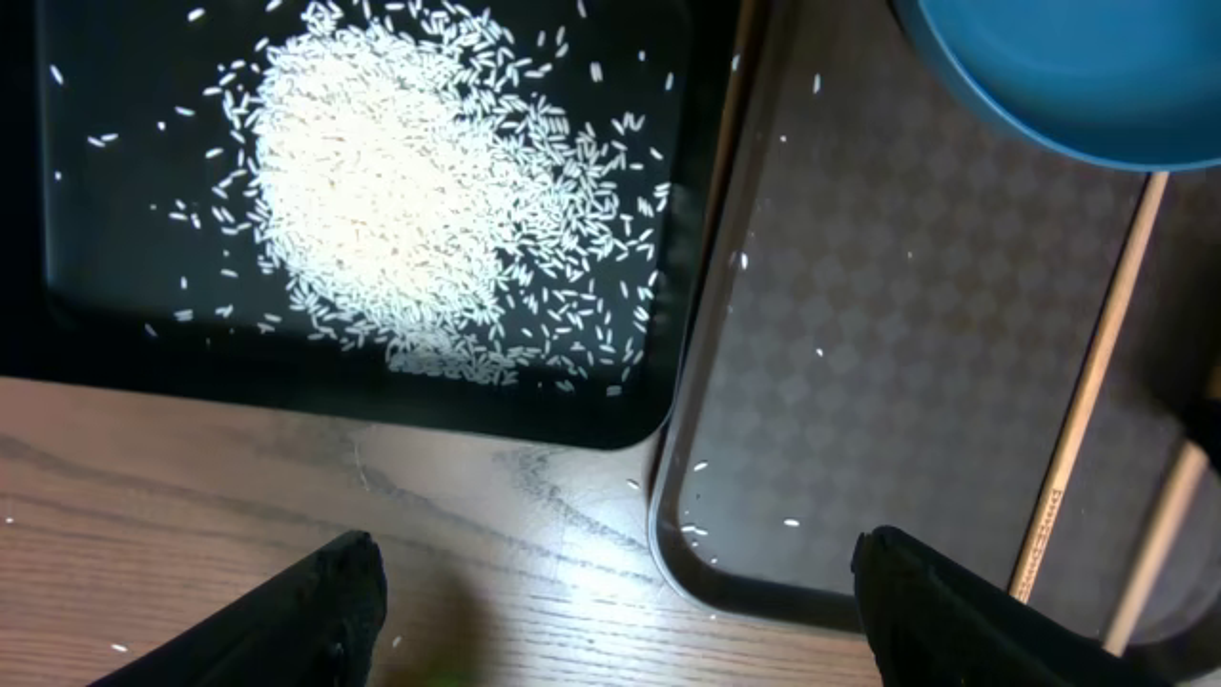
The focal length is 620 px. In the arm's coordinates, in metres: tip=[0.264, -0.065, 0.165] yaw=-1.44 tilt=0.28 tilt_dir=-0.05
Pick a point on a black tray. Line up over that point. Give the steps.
Black tray: pixel (96, 260)
Going straight down, the gripper lands at: (590, 353)
Offset right in the picture ~ -0.202 m
Offset up in the picture ~ 0.038 m
Picture right, in the arm's axes = (cos(yaw), sin(yaw)) = (cos(-1.44), sin(-1.44)) = (0.130, -0.991)
Picture up, in the arm's axes = (-sin(yaw), cos(yaw)) = (0.991, 0.130)
Move = offset right * picture right + offset up * picture up = -0.202 * (0.130, -0.991) + 0.038 * (0.991, 0.130) = (0.011, 0.205) m
New position = tip + move = (0.264, -0.065) + (0.011, 0.205) = (0.275, 0.140) m
Distance to move = sqrt(0.011**2 + 0.205**2) = 0.205 m
Already lined up (within 0.02 m)? 0.205 >= 0.02, so no
